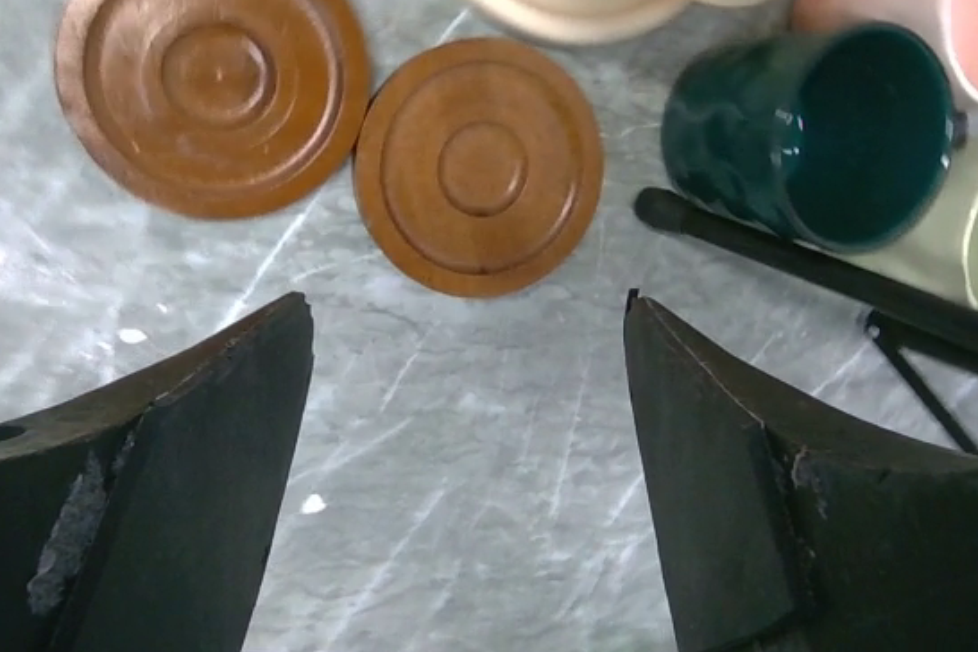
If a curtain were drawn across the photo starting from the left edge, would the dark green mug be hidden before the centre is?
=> no
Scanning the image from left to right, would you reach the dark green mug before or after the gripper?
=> after
